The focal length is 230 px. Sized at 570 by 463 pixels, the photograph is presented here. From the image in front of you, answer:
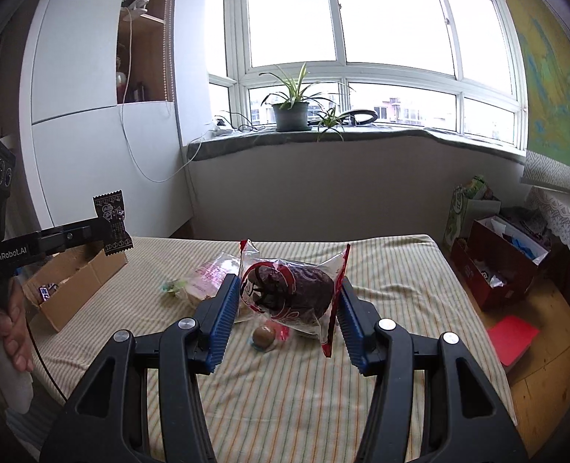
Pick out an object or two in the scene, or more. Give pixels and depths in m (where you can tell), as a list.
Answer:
- pink packet (212, 277): 0.314 m
- green-wrapped sweet (174, 286): 0.325 m
- cardboard box (79, 281)
- small round wrapped sweet (265, 336): 0.246 m

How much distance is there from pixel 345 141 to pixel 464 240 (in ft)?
1.904

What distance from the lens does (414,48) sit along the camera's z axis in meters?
0.990

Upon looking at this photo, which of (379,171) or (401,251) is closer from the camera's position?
(401,251)

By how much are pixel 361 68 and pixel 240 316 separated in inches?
61.13

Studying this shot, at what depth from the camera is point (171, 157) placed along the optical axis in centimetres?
79.2

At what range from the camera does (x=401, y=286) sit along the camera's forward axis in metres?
0.310

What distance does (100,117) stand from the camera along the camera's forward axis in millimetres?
424

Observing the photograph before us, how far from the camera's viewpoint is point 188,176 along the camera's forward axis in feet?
2.914

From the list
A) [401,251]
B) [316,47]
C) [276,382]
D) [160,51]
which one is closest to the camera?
[276,382]

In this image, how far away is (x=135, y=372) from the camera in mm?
55

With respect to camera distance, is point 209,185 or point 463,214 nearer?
point 463,214

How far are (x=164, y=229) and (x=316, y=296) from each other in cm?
84.1

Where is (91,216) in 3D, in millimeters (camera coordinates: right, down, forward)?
(-530, -33, 456)

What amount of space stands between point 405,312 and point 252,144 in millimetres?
722

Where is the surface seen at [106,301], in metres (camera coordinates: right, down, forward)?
(-0.324, 0.132, 0.308)

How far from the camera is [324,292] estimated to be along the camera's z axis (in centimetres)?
9.8

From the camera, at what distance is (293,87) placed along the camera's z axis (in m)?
0.740
